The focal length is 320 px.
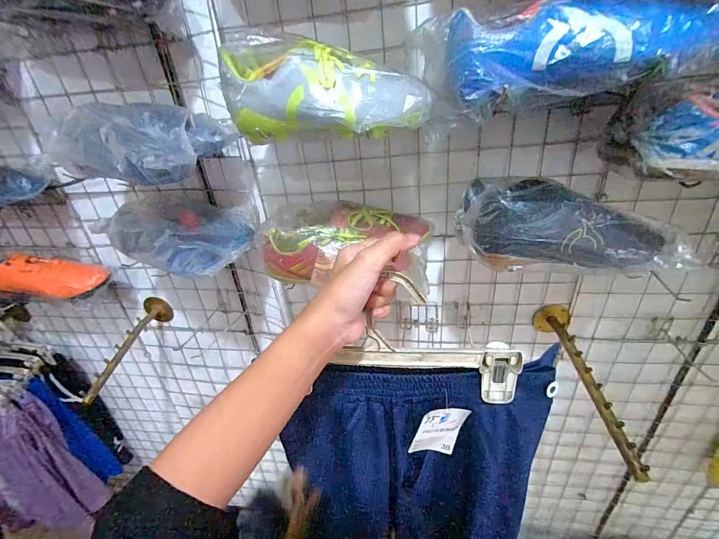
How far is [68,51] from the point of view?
53.4 cm

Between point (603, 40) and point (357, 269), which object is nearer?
point (357, 269)

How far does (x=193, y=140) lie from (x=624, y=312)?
82.0 cm

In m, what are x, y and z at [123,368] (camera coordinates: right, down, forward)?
(-0.693, 0.291, 0.949)

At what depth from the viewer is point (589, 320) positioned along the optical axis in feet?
2.148

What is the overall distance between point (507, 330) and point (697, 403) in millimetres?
465

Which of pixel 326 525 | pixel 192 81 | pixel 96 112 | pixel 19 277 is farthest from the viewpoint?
pixel 19 277

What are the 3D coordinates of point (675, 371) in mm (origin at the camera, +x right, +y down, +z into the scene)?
(669, 216, 685)

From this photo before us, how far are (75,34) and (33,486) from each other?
110.7cm

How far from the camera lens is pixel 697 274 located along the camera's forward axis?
1.887ft

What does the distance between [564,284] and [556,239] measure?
0.279 meters

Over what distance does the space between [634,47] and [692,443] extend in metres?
0.956

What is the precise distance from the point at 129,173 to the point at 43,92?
1.180 ft

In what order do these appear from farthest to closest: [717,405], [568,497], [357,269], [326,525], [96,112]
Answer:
[568,497], [717,405], [96,112], [326,525], [357,269]

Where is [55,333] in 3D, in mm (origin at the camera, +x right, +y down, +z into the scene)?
(-899, 189, 957)

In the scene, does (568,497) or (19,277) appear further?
(568,497)

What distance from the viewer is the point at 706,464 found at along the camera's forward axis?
2.549 feet

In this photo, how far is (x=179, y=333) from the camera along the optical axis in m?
0.849

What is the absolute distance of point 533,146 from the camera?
51.8cm

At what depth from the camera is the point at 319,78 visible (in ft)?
1.162

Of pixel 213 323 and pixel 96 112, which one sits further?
pixel 213 323

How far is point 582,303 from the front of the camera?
0.638 m

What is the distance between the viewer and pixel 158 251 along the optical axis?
507mm
